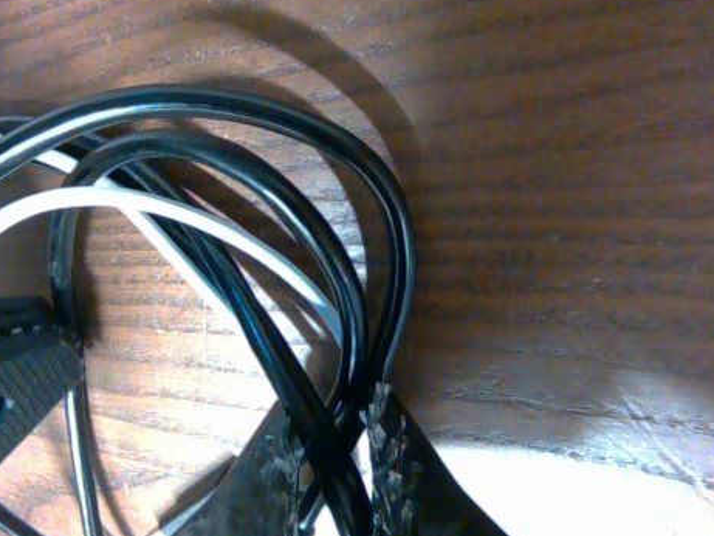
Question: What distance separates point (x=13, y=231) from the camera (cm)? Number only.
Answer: 11.4

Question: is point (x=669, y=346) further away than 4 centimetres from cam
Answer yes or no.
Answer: yes

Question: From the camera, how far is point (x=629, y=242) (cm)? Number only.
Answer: 7.4

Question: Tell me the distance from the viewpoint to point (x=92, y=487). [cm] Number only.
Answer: 13.2

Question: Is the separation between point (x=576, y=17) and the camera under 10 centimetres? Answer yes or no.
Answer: yes

